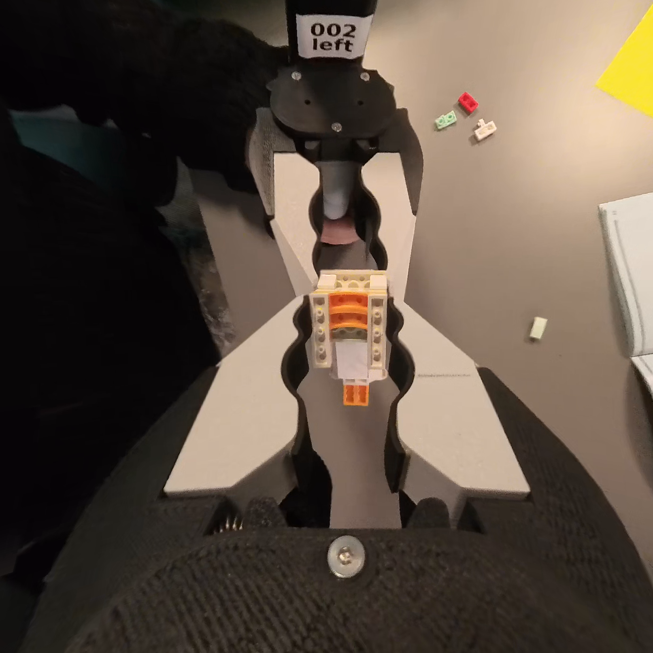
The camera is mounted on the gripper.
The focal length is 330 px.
Tell me the distance from the viewpoint to point (101, 245). A rough figure will do. Answer in a sentence. -> Measured from the camera, point (101, 245) is 0.28 meters away.
please estimate depth for point (571, 48)
A rough figure will do. Answer in a sentence. -> The distance from the camera to point (571, 48) is 0.26 meters.
Tell me if point (418, 164) is farther away than point (237, 119). -> No
